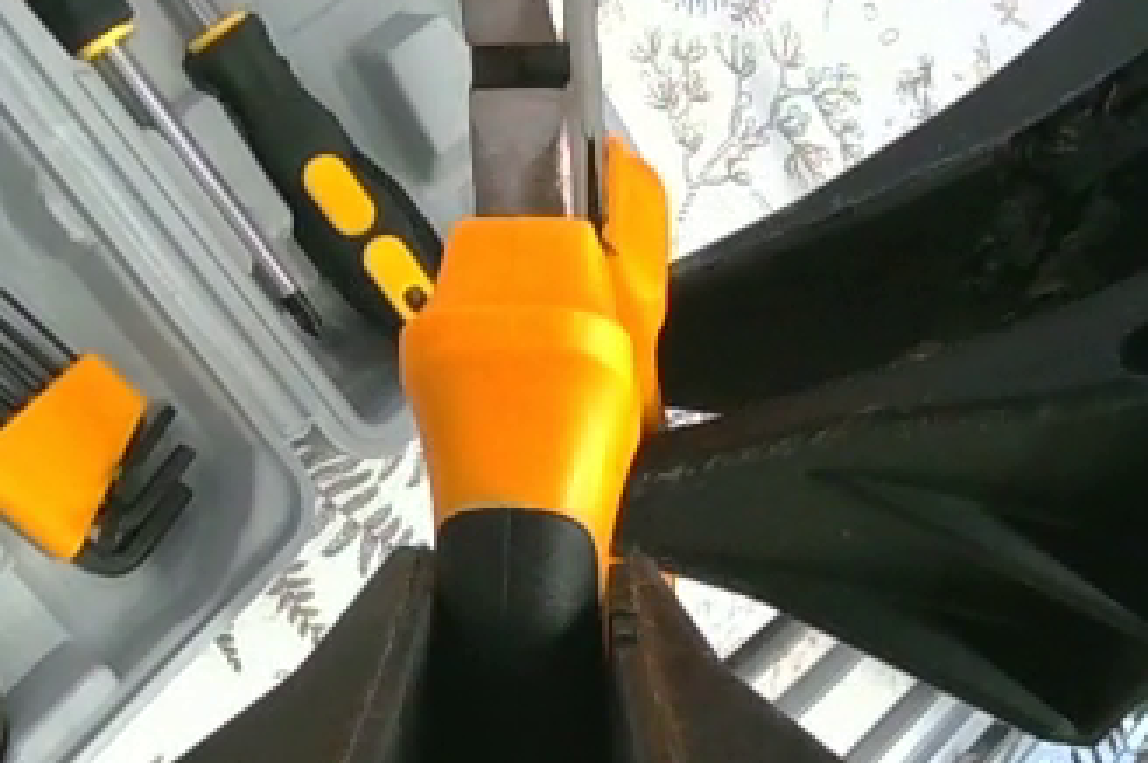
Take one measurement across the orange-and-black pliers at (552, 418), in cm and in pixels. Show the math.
True span: about 2.2 cm
Edge pixels: (417, 412), (651, 424)
Span in pixels = sqrt((651 - 417)^2 + (424 - 412)^2) = 234 px
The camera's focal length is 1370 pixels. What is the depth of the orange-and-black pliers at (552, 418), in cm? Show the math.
Depth = focal length * true span / span in pixels = 1370 * 2.2 / 234 = 12.9 cm
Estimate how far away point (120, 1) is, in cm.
27.5
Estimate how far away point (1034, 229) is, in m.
0.18
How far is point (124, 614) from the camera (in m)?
0.27
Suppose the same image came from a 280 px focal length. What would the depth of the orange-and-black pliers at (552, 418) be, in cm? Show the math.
Depth = focal length * true span / span in pixels = 280 * 2.2 / 234 = 2.6 cm
